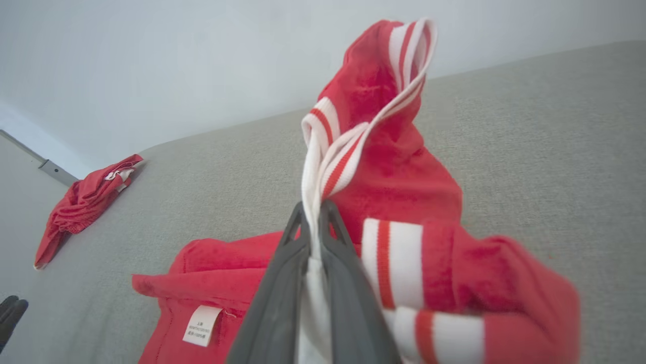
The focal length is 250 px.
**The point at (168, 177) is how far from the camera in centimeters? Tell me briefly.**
Around 43.9 cm.

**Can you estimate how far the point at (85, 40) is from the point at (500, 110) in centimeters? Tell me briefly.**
Straight line: 88.9 cm.

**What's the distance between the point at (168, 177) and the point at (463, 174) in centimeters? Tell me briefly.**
45.9 cm

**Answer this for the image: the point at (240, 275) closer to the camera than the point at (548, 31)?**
Yep.

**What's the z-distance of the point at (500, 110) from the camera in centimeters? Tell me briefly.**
The camera is 27.2 cm from the point at (500, 110).

